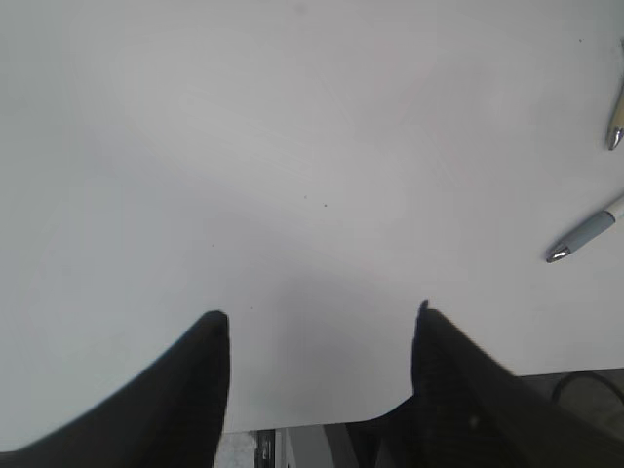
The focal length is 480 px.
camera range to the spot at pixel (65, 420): 32 centimetres.
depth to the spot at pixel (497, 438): 7 centimetres.
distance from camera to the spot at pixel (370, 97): 33 centimetres.
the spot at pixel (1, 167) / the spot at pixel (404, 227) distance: 27 centimetres.
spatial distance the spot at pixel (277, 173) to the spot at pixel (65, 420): 22 centimetres.
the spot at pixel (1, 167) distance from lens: 31 centimetres.
